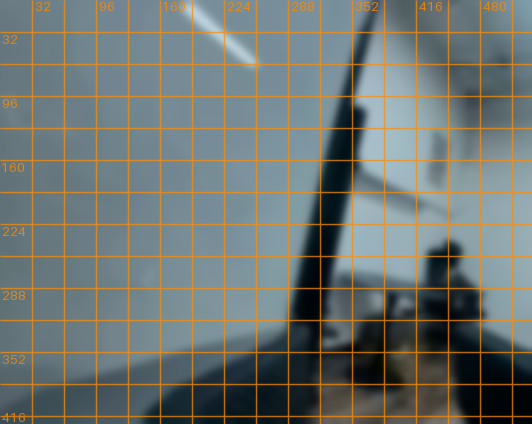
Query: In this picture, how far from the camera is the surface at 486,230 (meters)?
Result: 2.8 m
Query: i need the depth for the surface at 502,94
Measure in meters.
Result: 2.8 m
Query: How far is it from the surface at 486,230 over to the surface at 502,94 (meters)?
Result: 1.9 m
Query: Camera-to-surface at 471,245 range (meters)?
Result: 2.9 m
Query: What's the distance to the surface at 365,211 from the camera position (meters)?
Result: 2.3 m
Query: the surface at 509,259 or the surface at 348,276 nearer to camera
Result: The surface at 348,276
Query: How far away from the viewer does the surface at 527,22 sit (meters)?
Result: 1.7 m
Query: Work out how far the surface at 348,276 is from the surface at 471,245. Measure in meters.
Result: 2.1 m
